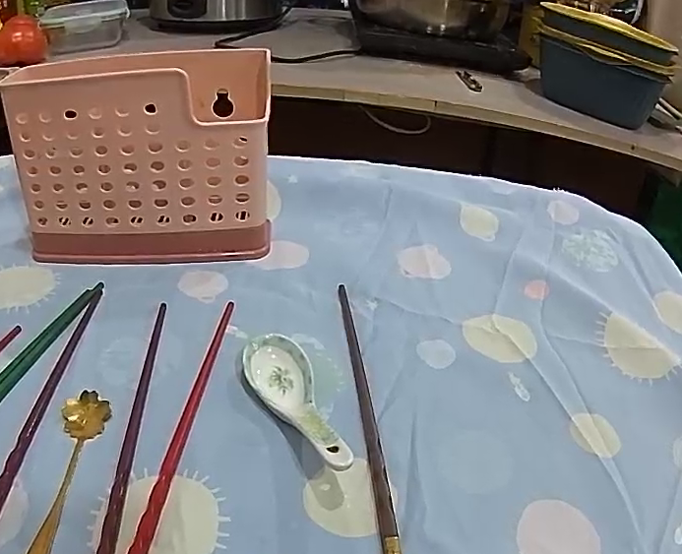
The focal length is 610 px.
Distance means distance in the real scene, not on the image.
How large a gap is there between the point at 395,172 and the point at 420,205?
0.053 metres

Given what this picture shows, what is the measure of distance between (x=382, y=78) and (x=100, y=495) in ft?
2.306

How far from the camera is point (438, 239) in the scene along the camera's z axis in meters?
0.487

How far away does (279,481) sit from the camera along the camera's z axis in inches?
11.06

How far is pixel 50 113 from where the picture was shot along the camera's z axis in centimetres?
37.6

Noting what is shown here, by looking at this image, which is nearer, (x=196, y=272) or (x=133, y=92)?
(x=133, y=92)

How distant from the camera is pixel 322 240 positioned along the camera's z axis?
0.474 meters

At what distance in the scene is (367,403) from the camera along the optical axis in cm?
32.9

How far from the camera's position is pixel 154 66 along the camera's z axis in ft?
1.387

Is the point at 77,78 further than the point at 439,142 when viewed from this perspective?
No

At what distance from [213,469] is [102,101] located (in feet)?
0.818

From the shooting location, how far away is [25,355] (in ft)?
1.105

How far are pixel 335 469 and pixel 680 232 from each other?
884 mm

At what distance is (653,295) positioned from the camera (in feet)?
1.480

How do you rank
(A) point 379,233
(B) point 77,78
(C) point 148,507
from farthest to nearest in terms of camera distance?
(A) point 379,233
(B) point 77,78
(C) point 148,507

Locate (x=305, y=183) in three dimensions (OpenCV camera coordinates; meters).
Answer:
(-0.029, -0.081, 0.524)

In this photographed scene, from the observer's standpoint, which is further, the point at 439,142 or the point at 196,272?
the point at 439,142

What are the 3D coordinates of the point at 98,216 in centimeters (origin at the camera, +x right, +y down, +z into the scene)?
(-17.1, -4.8, 41.7)

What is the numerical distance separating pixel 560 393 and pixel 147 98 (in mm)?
316

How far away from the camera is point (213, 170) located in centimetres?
41.0

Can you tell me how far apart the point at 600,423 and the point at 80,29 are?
0.919m

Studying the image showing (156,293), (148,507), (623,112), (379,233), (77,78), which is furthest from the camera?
(623,112)

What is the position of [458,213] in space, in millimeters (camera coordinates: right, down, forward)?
(99, -56, 512)
